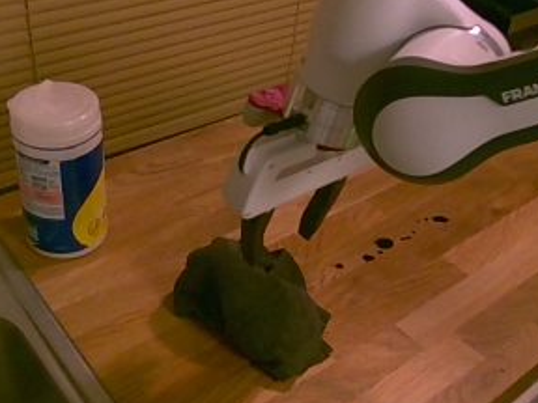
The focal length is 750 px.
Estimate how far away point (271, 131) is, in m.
0.65
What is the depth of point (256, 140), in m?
0.65
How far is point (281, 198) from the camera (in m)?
0.71
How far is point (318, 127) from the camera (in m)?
0.67
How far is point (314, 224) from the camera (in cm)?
82.7
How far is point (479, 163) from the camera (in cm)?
54.4
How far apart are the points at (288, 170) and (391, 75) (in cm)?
18.0
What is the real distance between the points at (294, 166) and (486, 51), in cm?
20.5
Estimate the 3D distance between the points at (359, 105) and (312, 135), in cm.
11.2
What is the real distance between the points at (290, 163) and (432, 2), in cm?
19.1
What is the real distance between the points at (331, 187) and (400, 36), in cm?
22.4
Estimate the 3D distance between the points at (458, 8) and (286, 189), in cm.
22.9
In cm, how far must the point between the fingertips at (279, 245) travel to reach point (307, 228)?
4.1
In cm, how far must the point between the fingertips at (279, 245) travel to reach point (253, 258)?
5.0
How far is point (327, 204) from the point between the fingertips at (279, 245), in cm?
7.0
